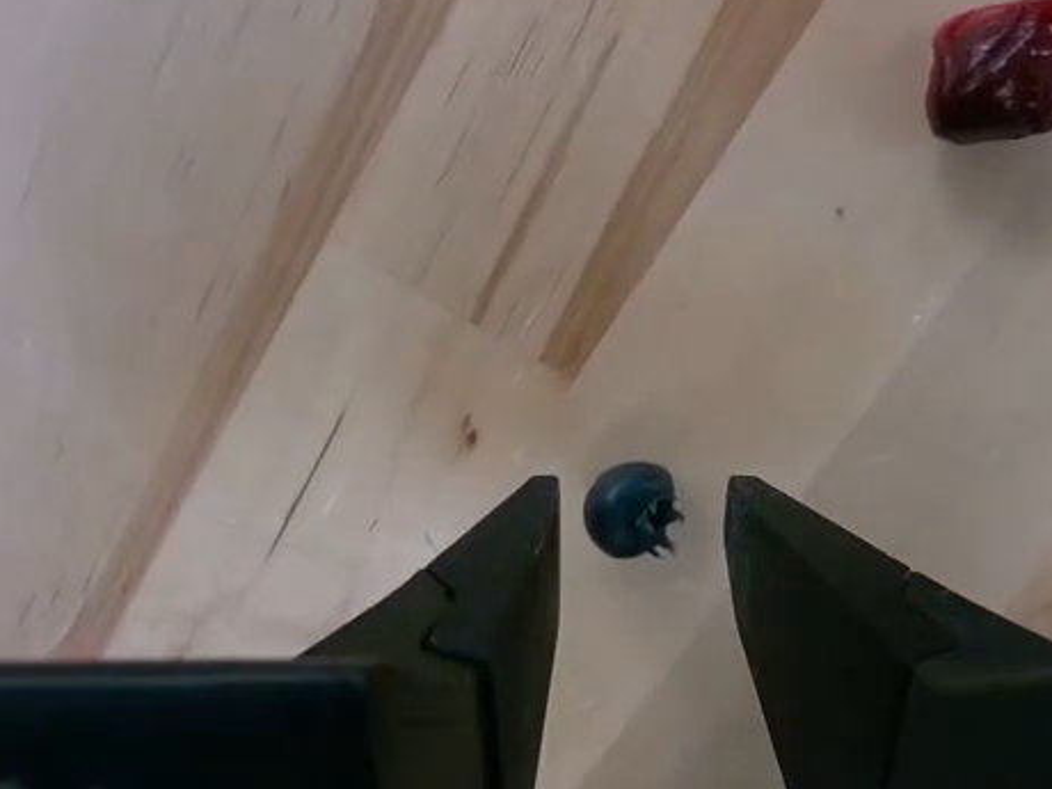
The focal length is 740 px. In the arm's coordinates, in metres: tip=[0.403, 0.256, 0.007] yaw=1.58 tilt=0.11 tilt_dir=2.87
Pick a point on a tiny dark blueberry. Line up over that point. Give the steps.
Tiny dark blueberry: pixel (630, 513)
Going straight down, the gripper lands at: (652, 500)
Offset right in the picture ≈ -0.004 m
Offset up in the picture ≈ -0.002 m
Picture right, in the arm's axes = (cos(yaw), sin(yaw)) = (cos(1.58), sin(1.58)) = (-0.009, 1.000)
Picture up, in the arm's axes = (-sin(yaw), cos(yaw)) = (-1.000, -0.009)
Move = offset right · picture right + offset up · picture up = -0.004 · (-0.009, 1.000) + (-0.002) · (-1.000, -0.009) = (0.002, -0.004) m
New position = tip + move = (0.403, 0.256) + (0.002, -0.004) = (0.405, 0.252) m
Length of the move = √(0.002² + (-0.004)²) = 0.004 m
Already lined up (within 0.02 m)? 0.004 < 0.02, so yes
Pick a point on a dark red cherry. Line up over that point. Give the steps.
Dark red cherry: pixel (1014, 65)
Going straight down, the gripper lands at: (652, 500)
Offset right in the picture ≈ 0.044 m
Offset up in the picture ≈ 0.062 m
Picture right, in the arm's axes = (cos(yaw), sin(yaw)) = (cos(1.58), sin(1.58)) = (-0.009, 1.000)
Picture up, in the arm's axes = (-sin(yaw), cos(yaw)) = (-1.000, -0.009)
Move = offset right · picture right + offset up · picture up = 0.044 · (-0.009, 1.000) + 0.062 · (-1.000, -0.009) = (-0.062, 0.043) m
New position = tip + move = (0.403, 0.256) + (-0.062, 0.043) = (0.341, 0.299) m
Length of the move = √((-0.062)² + 0.043²) = 0.075 m
Already lined up (within 0.02 m)? 0.075 ≥ 0.02, so no
